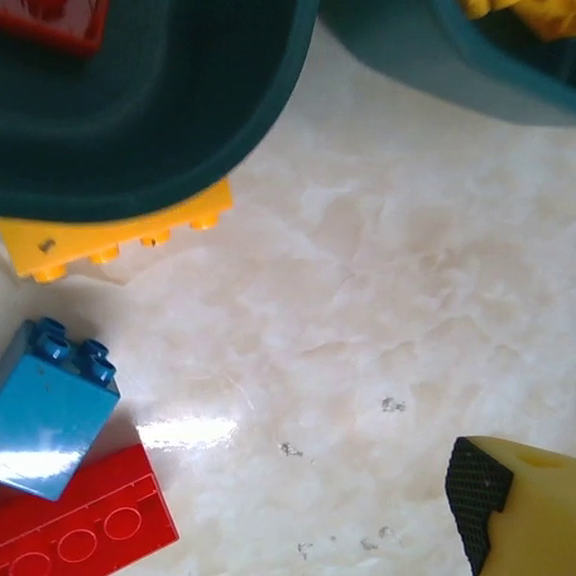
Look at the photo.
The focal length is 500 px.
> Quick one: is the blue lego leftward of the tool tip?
Yes.
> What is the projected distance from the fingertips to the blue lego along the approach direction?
Approx. 0.042 meters.
